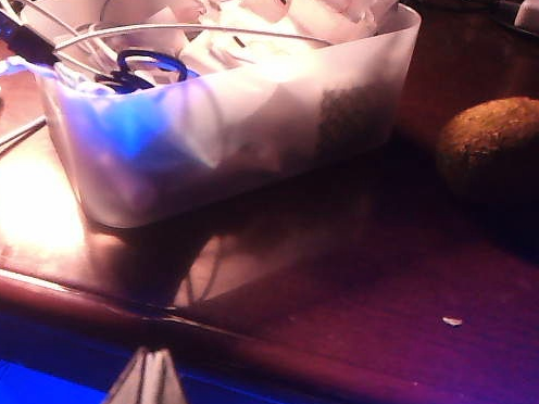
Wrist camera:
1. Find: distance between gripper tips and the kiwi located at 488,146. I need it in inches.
around 9.2 in
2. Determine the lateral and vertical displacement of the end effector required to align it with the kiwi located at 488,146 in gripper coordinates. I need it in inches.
right 6.2 in, then down 1.6 in
